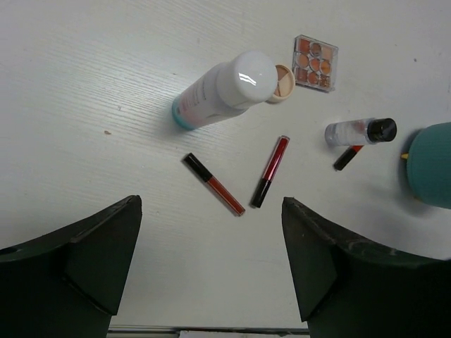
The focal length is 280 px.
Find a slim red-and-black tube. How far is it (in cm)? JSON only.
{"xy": [277, 154], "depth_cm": 37.2}
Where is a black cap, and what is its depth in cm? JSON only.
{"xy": [382, 129], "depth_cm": 33.2}
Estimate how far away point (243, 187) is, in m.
0.364
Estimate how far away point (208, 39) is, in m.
0.335
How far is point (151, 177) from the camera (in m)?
0.317
